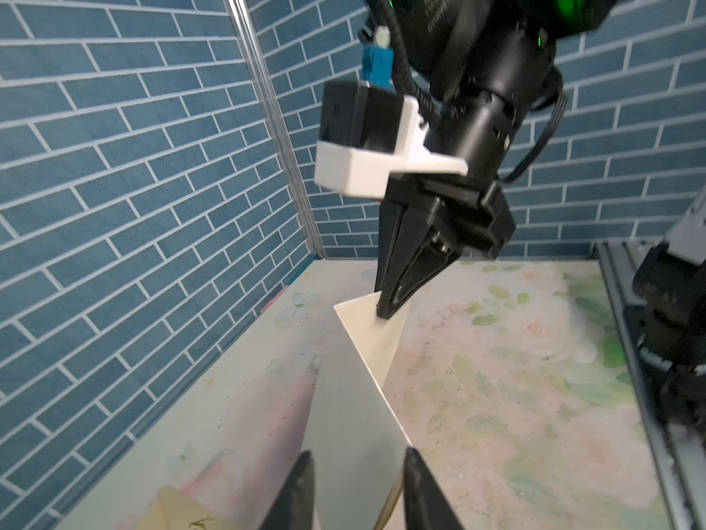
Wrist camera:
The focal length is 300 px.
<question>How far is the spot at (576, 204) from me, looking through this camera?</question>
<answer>627 millimetres</answer>
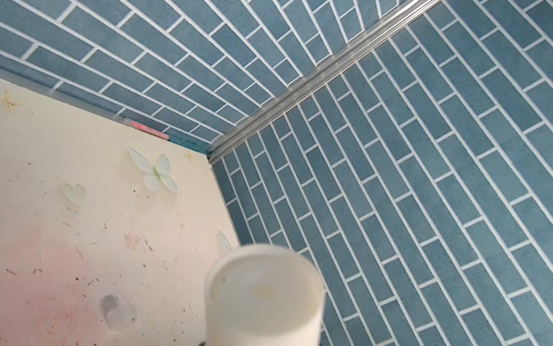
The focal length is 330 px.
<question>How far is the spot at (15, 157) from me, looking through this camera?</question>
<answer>378 millimetres</answer>
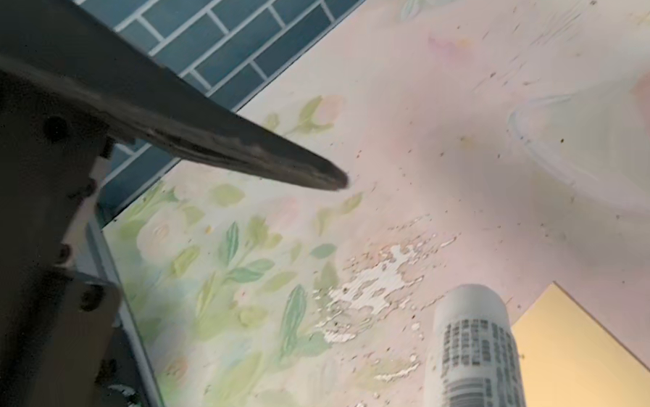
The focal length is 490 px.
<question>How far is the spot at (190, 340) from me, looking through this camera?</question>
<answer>547 millimetres</answer>
